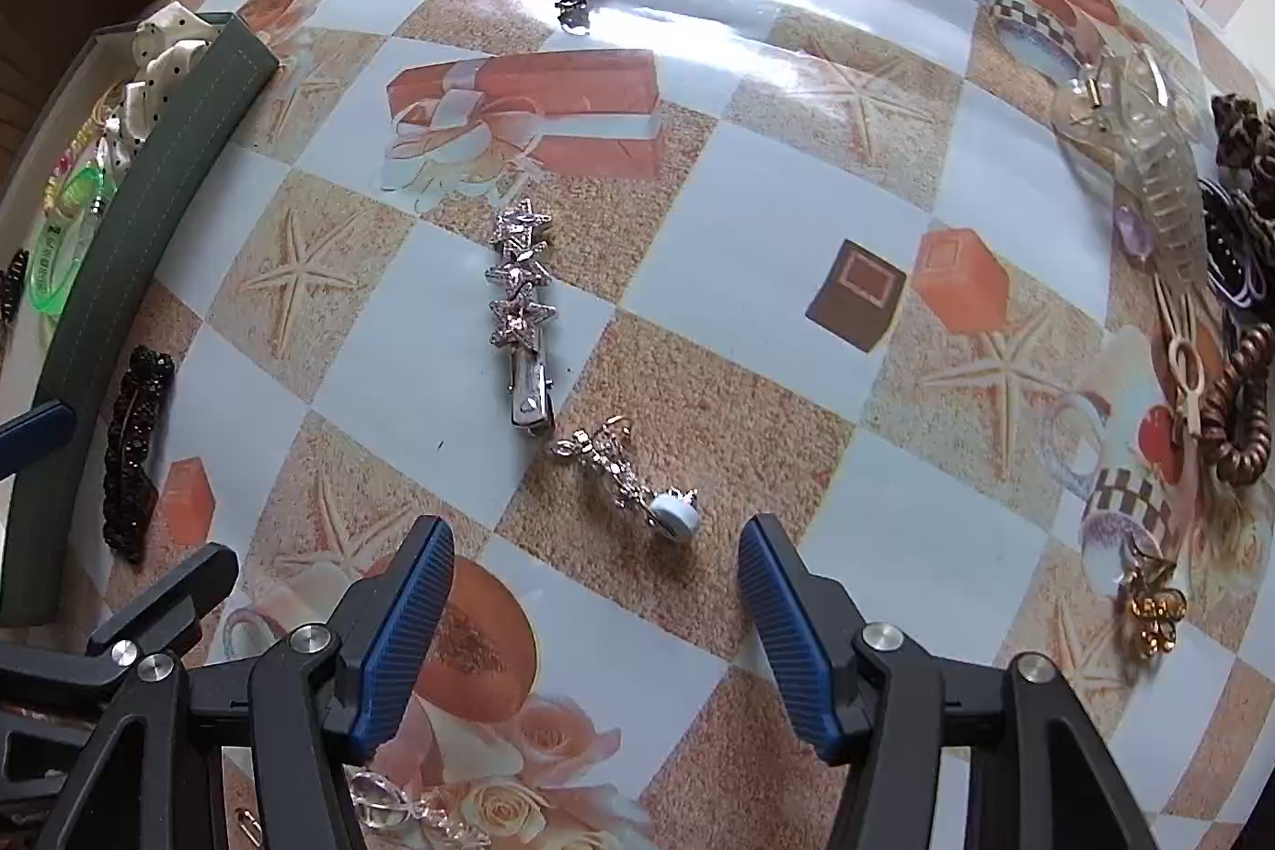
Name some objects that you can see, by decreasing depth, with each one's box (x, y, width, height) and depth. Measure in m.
- black beaded hair clip: [103, 345, 73, 220]; 0.152 m
- silver star hair clip: [485, 198, 72, 237]; 0.139 m
- silver star hair clip: [551, 416, 150, 127]; 0.118 m

